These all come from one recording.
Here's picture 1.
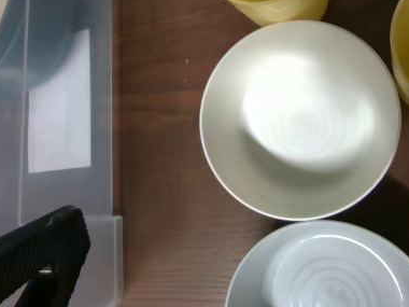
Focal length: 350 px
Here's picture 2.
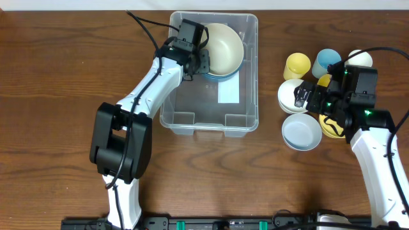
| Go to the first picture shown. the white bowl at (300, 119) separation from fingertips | 16 centimeters |
